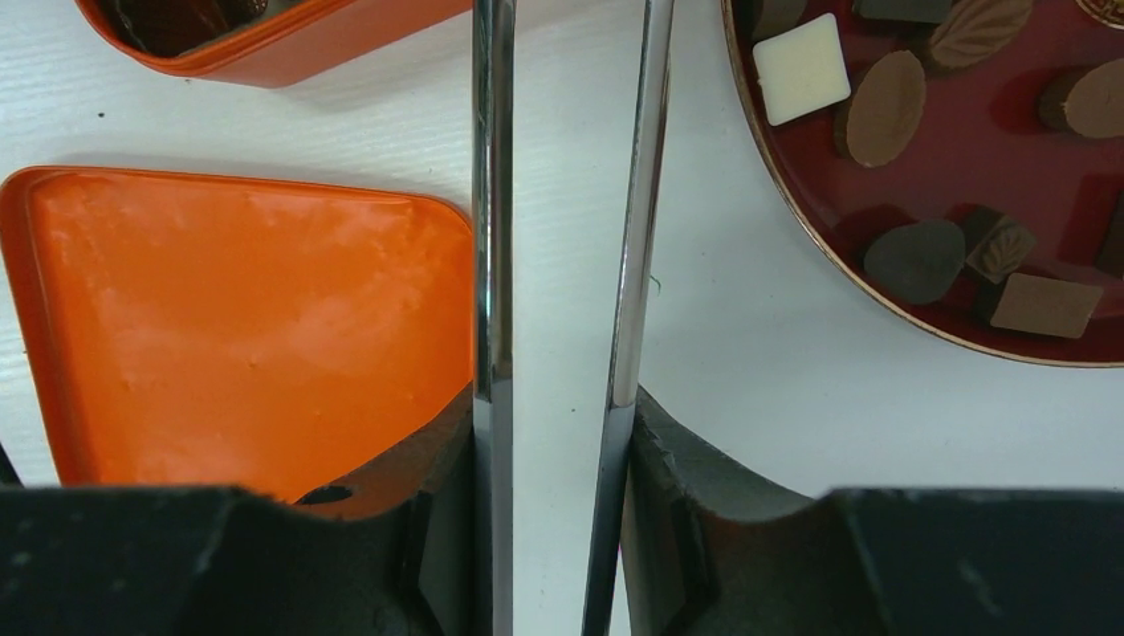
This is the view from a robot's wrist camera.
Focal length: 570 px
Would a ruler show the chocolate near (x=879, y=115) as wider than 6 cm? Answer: No.
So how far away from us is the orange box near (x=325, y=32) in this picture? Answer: The depth is 16.7 cm.
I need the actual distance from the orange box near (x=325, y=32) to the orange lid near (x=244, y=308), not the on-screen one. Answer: That's roughly 12.2 cm.
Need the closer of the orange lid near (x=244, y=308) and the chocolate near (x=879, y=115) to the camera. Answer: The chocolate.
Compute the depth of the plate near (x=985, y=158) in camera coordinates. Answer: 20.6 cm.
